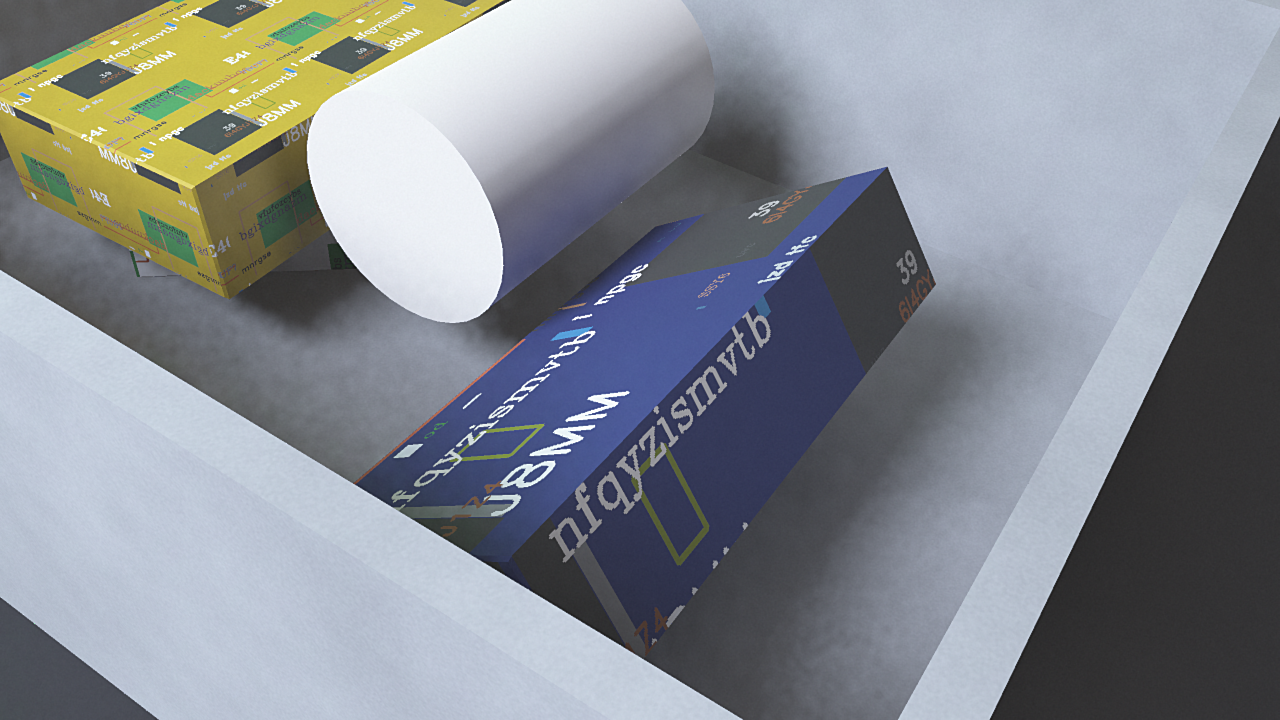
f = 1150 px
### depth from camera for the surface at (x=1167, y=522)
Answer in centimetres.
Around 33.8 cm.

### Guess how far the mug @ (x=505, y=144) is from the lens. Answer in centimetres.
Around 30.1 cm.

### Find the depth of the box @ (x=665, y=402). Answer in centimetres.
Around 24.1 cm.

